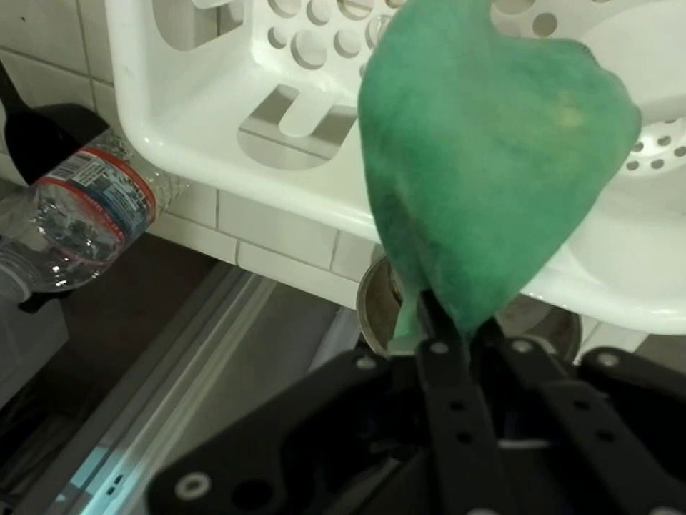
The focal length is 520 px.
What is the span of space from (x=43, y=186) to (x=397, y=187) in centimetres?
24.2

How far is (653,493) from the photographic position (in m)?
0.072

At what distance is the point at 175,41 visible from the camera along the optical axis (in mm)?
281

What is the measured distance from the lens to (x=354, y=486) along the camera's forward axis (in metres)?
0.113

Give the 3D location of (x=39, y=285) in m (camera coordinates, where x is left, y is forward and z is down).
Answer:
(0.168, 0.296, 0.015)

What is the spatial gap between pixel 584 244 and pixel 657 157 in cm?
8.8

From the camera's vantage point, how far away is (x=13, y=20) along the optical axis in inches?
15.90

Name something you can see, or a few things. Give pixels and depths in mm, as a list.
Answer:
- bottle (100,201): 310 mm
- black pan (36,142): 418 mm

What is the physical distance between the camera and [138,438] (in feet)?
3.678

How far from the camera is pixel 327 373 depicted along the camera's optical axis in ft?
0.378

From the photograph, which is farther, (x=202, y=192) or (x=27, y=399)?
(x=27, y=399)

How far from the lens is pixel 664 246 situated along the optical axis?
0.903 feet

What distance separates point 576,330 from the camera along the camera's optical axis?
34.6 centimetres

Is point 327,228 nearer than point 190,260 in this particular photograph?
Yes

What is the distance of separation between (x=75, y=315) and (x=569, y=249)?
7.312 feet

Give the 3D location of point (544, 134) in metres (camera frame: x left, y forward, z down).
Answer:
(-0.054, 0.139, -0.033)

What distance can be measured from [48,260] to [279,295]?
4.284 ft
